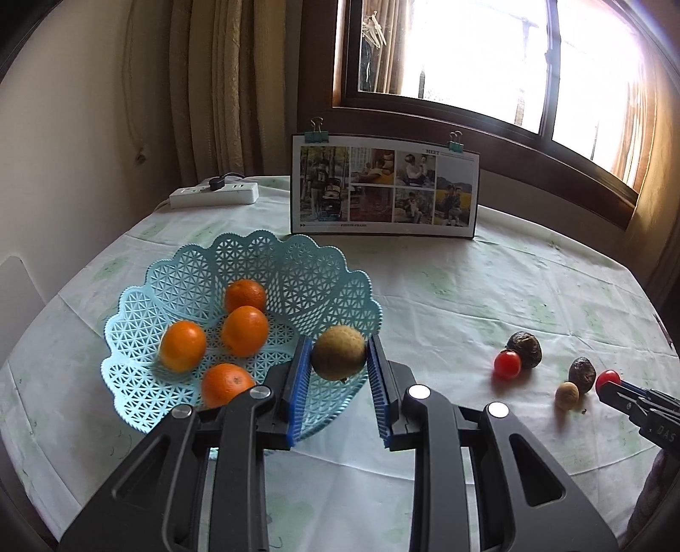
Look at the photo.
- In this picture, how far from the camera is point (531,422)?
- 15.1 cm
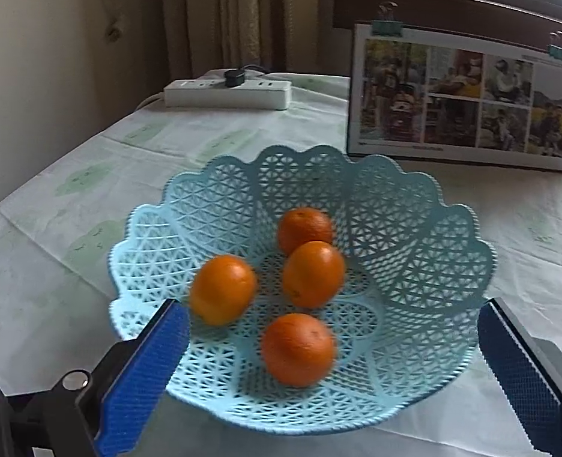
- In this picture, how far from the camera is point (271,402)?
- 16.3 cm
